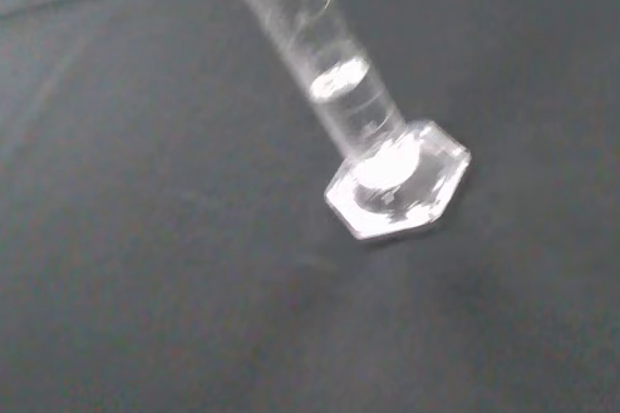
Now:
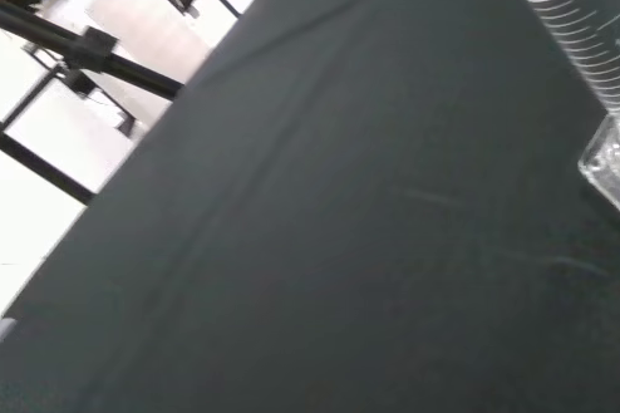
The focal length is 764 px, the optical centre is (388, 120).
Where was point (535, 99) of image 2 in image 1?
[291, 128]
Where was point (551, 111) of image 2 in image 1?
[304, 140]
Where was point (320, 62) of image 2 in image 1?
[76, 47]
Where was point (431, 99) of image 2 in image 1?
[199, 111]
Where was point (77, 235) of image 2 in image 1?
out of view
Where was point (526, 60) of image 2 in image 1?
[283, 91]
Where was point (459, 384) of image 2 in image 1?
[234, 352]
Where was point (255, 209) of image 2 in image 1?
[18, 193]
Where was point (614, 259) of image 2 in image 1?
[347, 263]
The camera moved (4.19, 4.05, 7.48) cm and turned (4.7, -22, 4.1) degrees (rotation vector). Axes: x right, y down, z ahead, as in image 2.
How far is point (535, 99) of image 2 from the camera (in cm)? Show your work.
Match in image 1: (291, 128)
Lens distortion: small
With the camera's turn undone = (291, 128) rotated by (-4.7, 22, -4.1) degrees = (593, 189)
Disparity in y = 189 - 99 = 90 px
Pixels from centre = 189 - 120 = 69 px
Depth = (focal length * move down - pixels from centre * move ahead) / disparity = (764 * 4.05 - 69 * 7.48) / 90 = (3094.2 - 516.12) / 90 = 2578.08 / 90 = 28.6 cm
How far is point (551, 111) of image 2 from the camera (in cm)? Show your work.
Match in image 1: (304, 140)
Lens distortion: small
With the camera's turn undone = (304, 140) rotated by (-4.7, 22, -4.1) degrees = (608, 201)
Disparity in y = 201 - 111 = 90 px
Pixels from centre = 201 - 120 = 81 px
Depth = (focal length * move down - pixels from centre * move ahead) / disparity = (764 * 4.05 - 81 * 7.48) / 90 = (3094.2 - 605.88) / 90 = 2488.32 / 90 = 27.6 cm
